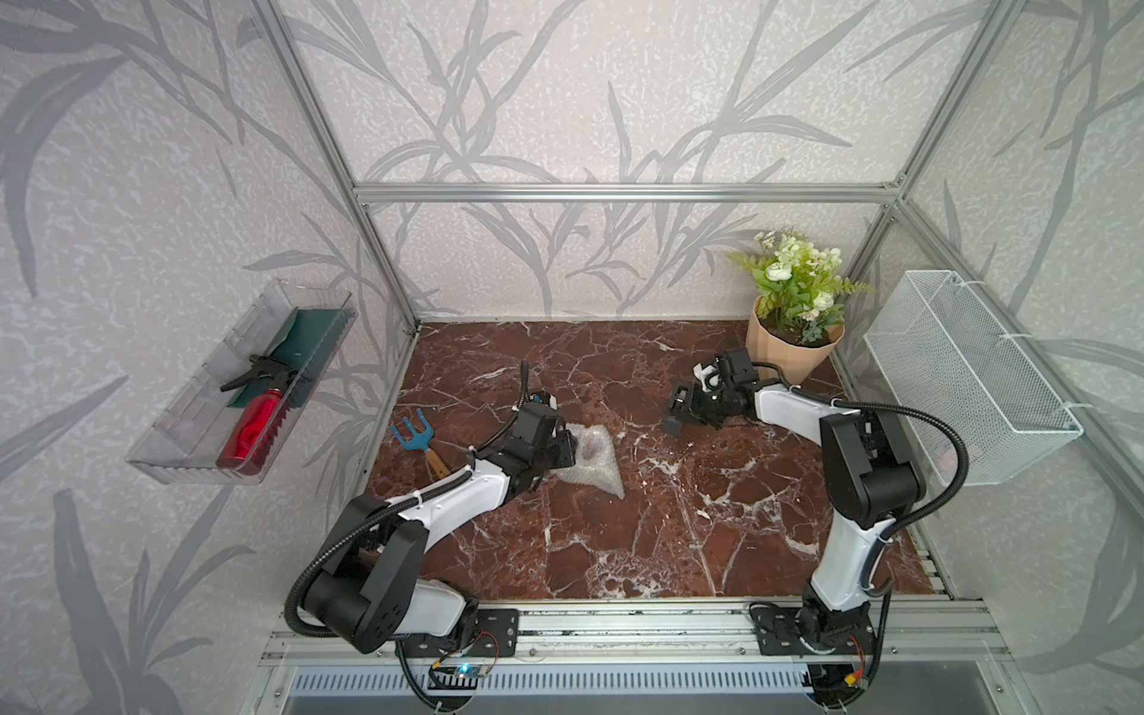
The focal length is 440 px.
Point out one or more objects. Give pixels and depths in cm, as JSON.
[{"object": "green trowel", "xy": [301, 355], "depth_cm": 72.7}, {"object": "red spray bottle", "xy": [248, 442], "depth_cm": 57.3}]
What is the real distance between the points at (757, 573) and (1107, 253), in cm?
70.7
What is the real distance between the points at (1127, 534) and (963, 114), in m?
0.727
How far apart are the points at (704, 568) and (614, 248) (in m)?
0.741
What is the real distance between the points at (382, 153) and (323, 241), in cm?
21.7
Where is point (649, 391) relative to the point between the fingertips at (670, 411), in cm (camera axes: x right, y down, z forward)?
-3.8, -3.7, 9.7
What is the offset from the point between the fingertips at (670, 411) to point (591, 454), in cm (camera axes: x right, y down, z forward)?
-17.5, 7.9, -8.4
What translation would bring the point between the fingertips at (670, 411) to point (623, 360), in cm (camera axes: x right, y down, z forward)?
-9.7, -11.3, 16.0
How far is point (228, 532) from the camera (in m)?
0.675
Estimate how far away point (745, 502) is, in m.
0.902
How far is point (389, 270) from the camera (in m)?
1.100
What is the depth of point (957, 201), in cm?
84.0
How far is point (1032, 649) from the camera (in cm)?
69.4
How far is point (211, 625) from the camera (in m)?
0.645
